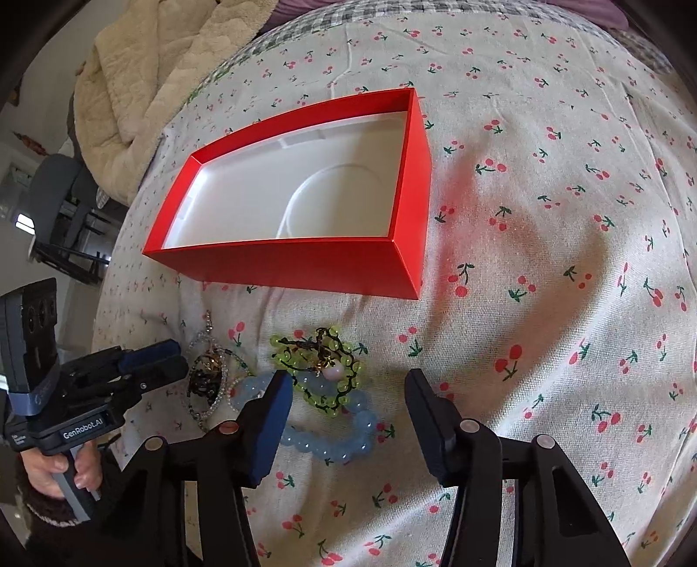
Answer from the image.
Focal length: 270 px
Input: I want the one farther from the camera, the point at column 292, row 181 or the point at column 420, row 157.
(1) the point at column 292, row 181
(2) the point at column 420, row 157
Output: 1
Input: I want the one farther from the camera, the point at column 535, row 409 or the point at column 299, row 336.
(1) the point at column 299, row 336
(2) the point at column 535, row 409
Output: 1
Input: I want the one farther from the camera, the point at column 266, row 358 or the point at column 404, row 117.
(1) the point at column 404, row 117
(2) the point at column 266, row 358
Output: 2
Input: Camera distance of the point at column 201, row 423?
(1) 6.2 in
(2) 4.0 in
Output: 1
Input: Between the point at column 404, row 117 and the point at column 292, row 181, how far is it?
(1) 5.2 in
(2) 2.7 in
Output: 2
